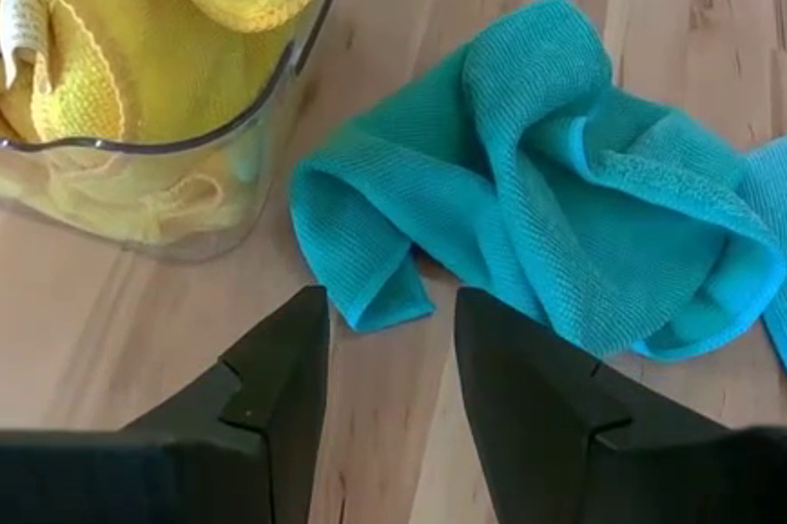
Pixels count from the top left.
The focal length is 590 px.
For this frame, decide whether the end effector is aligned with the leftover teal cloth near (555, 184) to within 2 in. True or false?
False
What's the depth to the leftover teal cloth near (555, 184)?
Approx. 8.7 in
